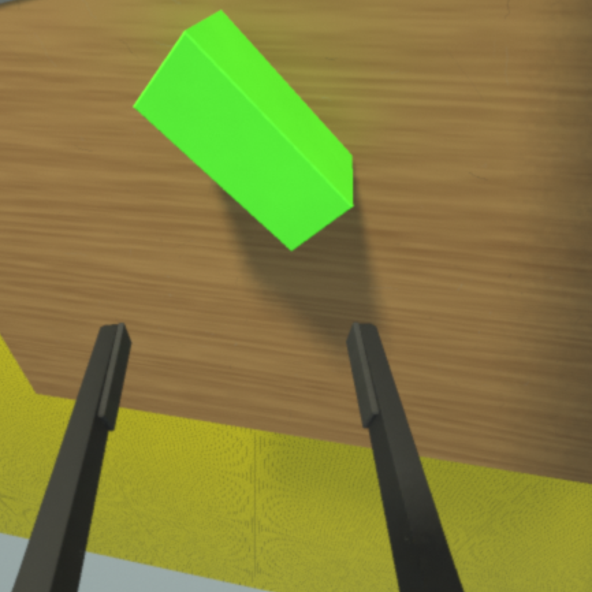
- I need the distance between the fingertips and the block. I need it in m. A rough figure will do. Tell me briefly.
- Approximately 0.11 meters.
- Tell me the distance from the camera to point <536, 268>. I need it in m. A rough figure will do. Tell me briefly.
- Somewhere near 0.28 meters.
- Side offset from my fingertips to point <536, 268>, in m? A rough figure will do. Tell me briefly.
- About 0.20 meters right.
